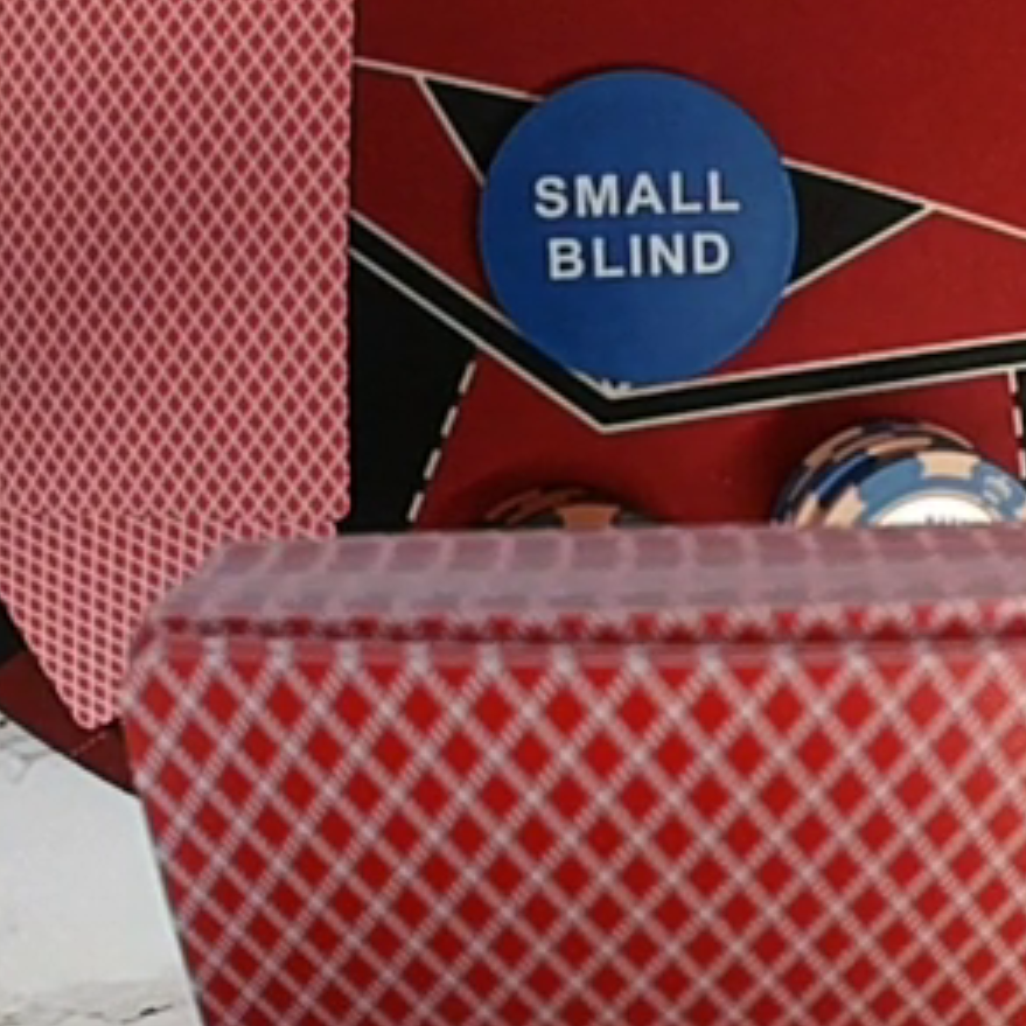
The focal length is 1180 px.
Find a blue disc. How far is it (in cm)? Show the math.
Position in the image: (642, 225)
Endpoints: (481, 227), (796, 227)
Size in pixels = 796 - 481 = 315 px
True size ≈ 4.8 cm
Distance from the camera = focal length · true size / size in pixels = 1180 · 4.8 / 315 = 18.0 cm
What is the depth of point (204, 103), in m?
0.169
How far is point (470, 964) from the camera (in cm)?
6.8
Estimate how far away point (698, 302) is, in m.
0.181
